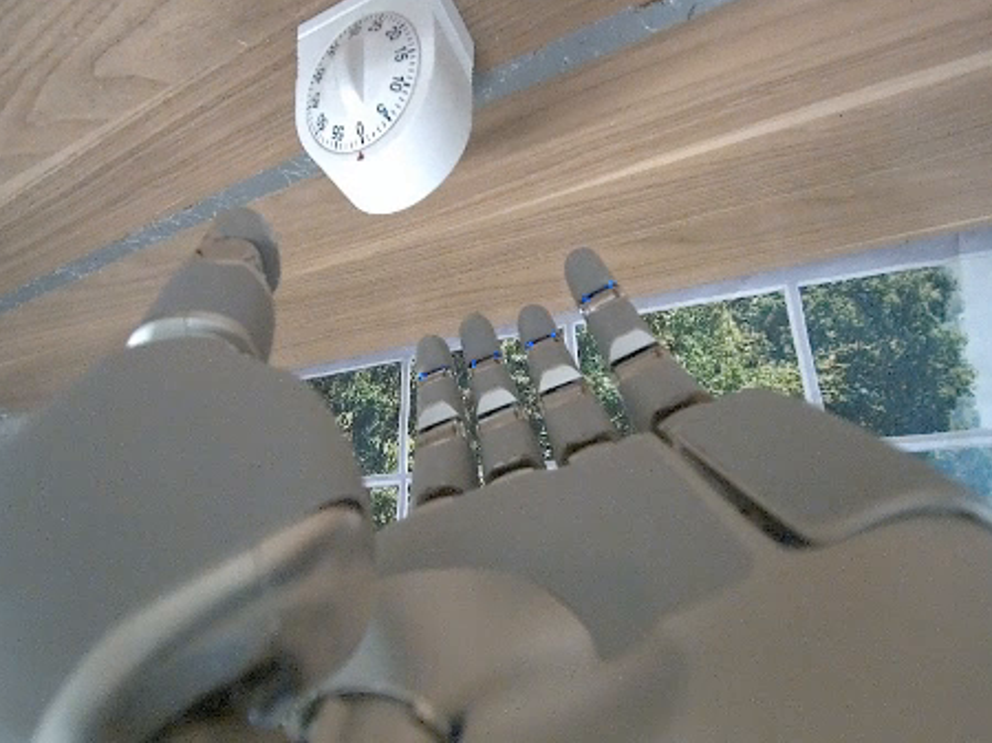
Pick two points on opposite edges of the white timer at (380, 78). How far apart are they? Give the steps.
Actual span ≈ 9.6 cm
Endpoints: (343, 3), (435, 189)
Span in pixels = √((435 − 343)² + (189 − 3)²) = 208 px
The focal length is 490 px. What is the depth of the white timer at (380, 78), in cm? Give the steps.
Distance = focal length × actual span / span in pixels = 490 × 9.6 / 208 = 22.6 cm
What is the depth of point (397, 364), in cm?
59.5
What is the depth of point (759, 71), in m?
0.273
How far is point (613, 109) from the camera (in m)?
0.296
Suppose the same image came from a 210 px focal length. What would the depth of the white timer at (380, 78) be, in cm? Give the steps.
Distance = focal length × actual span / span in pixels = 210 × 9.6 / 208 = 9.7 cm
